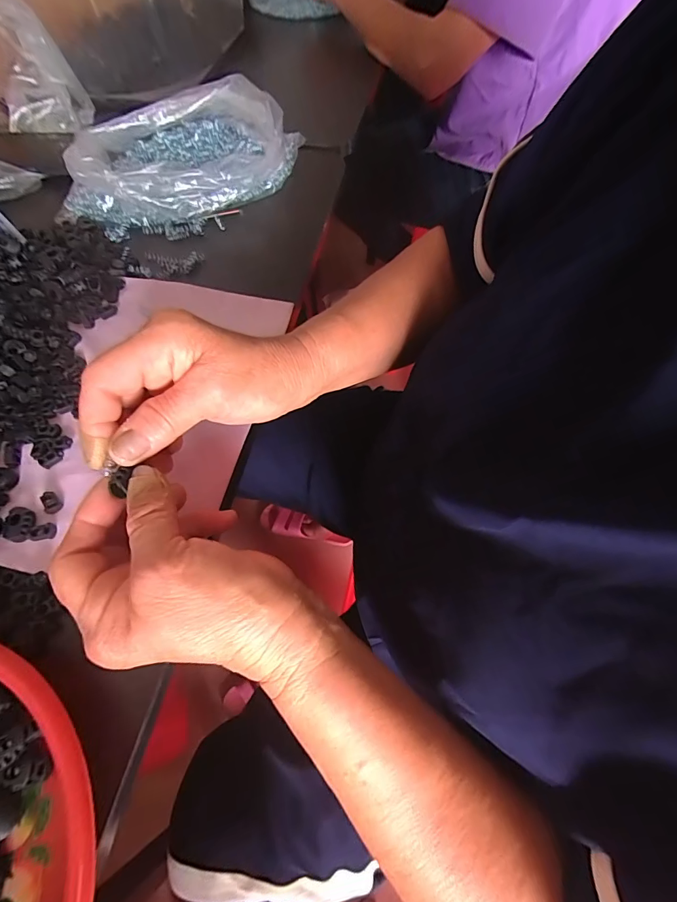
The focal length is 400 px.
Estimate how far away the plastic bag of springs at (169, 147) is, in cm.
40.8
